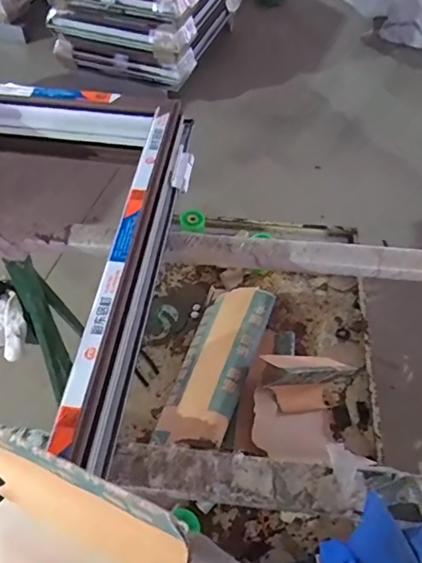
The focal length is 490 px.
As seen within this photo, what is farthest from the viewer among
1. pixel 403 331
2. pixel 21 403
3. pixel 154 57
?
pixel 154 57

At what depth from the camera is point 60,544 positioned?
483 mm

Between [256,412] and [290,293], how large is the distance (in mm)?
364

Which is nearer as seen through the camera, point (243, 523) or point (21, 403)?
point (243, 523)

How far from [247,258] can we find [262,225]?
0.360 meters

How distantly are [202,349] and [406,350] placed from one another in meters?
0.981

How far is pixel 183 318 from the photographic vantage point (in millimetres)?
1126

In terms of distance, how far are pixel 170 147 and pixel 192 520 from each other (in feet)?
2.144

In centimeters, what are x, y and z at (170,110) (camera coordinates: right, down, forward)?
(-8.0, -33.5, 97.3)

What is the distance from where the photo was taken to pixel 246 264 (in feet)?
3.112

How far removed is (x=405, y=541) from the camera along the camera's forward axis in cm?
42.6

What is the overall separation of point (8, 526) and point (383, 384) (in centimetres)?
132.1

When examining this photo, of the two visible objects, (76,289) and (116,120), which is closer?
(116,120)

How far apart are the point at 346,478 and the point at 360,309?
0.503 meters

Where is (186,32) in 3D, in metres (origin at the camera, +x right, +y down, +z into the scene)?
(-0.134, -1.343, 2.674)

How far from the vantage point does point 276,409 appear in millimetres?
917

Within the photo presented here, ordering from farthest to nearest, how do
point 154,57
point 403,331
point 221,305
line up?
point 154,57
point 403,331
point 221,305

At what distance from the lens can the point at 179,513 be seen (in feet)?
2.525

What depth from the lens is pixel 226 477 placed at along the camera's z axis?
68.0 cm

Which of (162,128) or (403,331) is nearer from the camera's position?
(162,128)

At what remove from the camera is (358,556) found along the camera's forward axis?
0.427 meters

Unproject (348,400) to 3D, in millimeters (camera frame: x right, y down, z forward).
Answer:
(270, 235, 975)

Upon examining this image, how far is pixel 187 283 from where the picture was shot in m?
1.173
